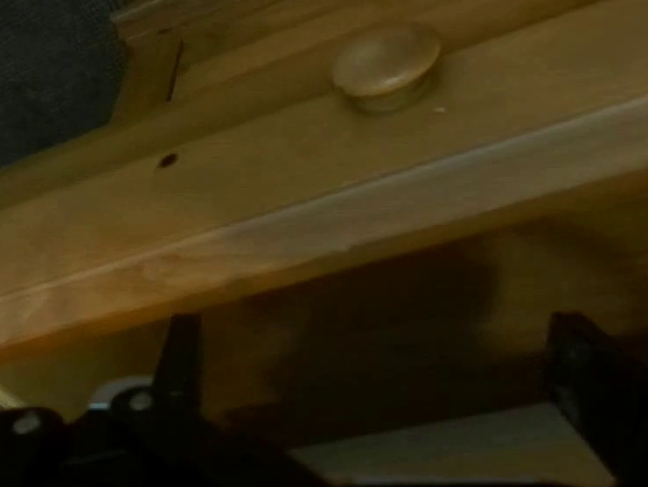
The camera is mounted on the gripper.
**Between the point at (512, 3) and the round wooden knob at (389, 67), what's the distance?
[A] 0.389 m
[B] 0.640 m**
A

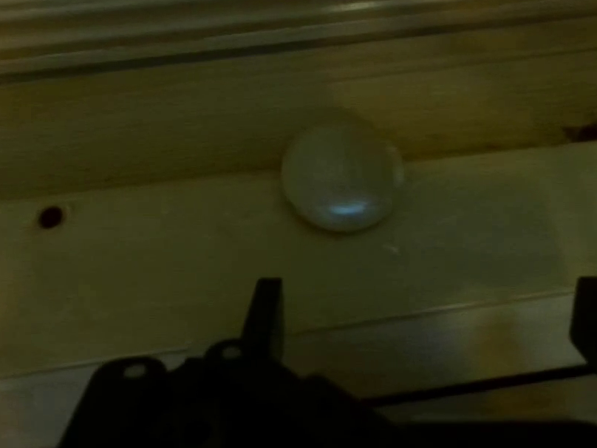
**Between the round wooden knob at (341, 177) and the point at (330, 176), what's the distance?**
0.004 m

